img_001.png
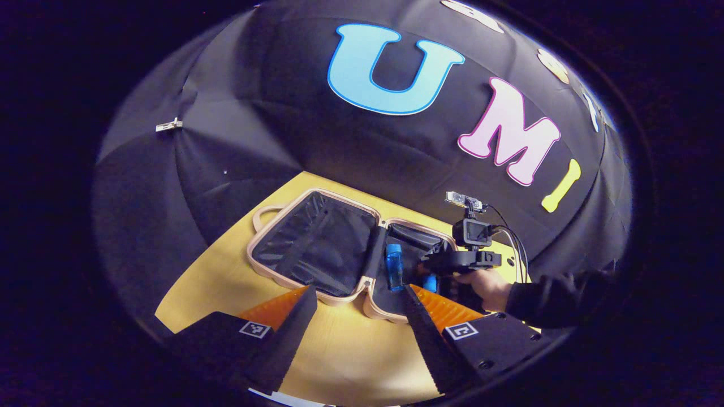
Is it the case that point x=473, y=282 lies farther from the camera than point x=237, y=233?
no

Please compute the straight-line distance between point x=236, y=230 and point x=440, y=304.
approx. 18.8 inches

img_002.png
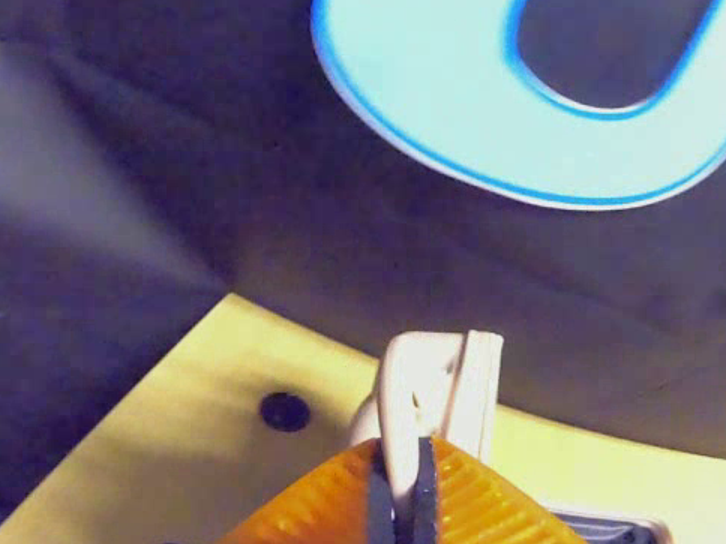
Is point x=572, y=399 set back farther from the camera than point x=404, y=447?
yes

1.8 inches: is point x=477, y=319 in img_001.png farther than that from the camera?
yes

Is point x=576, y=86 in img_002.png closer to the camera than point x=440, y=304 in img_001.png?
no

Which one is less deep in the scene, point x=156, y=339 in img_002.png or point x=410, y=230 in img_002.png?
point x=410, y=230 in img_002.png

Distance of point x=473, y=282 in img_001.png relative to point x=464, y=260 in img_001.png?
approx. 2.1 inches

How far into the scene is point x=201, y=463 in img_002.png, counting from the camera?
approx. 16.5 inches

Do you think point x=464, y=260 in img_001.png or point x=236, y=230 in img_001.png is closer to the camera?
point x=464, y=260 in img_001.png

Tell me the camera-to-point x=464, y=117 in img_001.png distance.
approx. 14.3 inches

